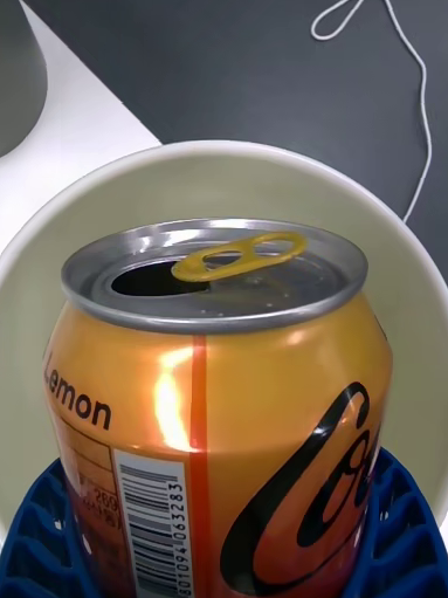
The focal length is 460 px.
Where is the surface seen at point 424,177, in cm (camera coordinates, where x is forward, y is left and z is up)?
(53.9, -23.6, 14.4)

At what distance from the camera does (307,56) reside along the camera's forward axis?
0.542 metres

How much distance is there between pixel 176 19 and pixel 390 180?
12.30 inches

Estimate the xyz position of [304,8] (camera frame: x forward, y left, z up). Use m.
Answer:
(0.552, -0.099, 0.355)

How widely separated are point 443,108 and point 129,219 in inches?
19.85

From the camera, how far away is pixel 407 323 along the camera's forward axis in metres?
0.219

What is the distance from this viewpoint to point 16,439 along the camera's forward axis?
0.209 metres

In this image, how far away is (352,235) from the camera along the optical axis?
214 mm

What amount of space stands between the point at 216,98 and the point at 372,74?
0.198m

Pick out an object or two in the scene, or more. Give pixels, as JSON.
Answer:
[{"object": "can", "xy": [218, 430]}]

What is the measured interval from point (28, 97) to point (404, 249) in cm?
34.2

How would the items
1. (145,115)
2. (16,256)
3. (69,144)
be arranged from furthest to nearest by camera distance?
(145,115) → (69,144) → (16,256)

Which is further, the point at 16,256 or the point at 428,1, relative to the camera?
the point at 428,1

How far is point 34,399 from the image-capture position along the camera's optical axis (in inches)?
9.03

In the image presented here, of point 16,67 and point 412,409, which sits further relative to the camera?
point 16,67

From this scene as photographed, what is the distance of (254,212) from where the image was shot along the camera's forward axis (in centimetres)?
23.4

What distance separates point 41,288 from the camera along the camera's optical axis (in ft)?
0.687

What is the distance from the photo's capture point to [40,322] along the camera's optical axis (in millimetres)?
223
